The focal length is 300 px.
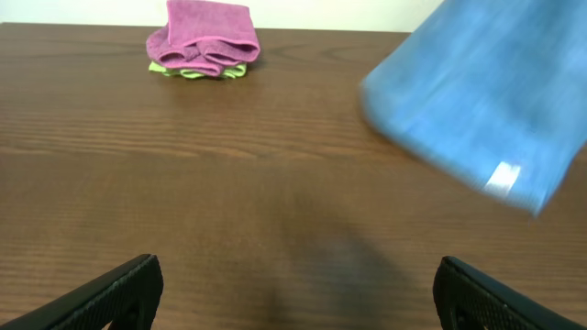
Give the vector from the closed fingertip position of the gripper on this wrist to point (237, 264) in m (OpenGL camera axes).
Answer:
(-0.045, -0.044, -0.139)

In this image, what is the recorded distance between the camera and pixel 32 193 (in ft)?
0.91

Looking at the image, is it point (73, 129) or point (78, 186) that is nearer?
point (78, 186)

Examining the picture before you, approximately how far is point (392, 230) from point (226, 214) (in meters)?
0.15

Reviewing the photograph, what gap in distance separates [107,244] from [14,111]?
10.43 inches

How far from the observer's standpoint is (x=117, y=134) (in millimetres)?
340

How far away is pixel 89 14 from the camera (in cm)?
55.9

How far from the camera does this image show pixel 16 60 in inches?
18.01

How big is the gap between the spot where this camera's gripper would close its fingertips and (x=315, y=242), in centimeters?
15.9

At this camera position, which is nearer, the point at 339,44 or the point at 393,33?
the point at 339,44

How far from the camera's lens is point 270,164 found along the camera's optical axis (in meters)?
0.31

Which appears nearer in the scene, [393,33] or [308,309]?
[308,309]

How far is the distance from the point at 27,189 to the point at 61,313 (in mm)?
307

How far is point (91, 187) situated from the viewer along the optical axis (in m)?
0.28

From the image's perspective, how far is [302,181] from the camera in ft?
0.97

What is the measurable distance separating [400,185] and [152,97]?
0.33 m

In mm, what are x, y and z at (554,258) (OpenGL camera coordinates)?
(214, -77, -244)

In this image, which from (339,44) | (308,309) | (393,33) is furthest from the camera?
(393,33)

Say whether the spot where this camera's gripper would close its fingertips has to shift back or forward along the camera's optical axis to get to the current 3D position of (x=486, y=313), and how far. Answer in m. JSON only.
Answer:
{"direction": "back", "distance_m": 0.025}

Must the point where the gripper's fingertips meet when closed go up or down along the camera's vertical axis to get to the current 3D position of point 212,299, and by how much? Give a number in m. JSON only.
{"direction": "down", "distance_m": 0.064}

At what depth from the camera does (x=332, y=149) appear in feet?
1.08

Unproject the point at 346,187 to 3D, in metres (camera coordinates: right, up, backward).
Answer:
(0.049, -0.021, -0.293)

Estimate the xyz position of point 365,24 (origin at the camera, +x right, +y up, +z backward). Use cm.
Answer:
(13.5, 27.5, -57.6)

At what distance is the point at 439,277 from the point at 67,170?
346 millimetres

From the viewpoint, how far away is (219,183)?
0.29 metres

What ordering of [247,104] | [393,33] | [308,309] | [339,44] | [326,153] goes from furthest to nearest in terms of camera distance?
[393,33], [339,44], [247,104], [326,153], [308,309]

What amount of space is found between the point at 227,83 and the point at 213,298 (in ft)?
0.97
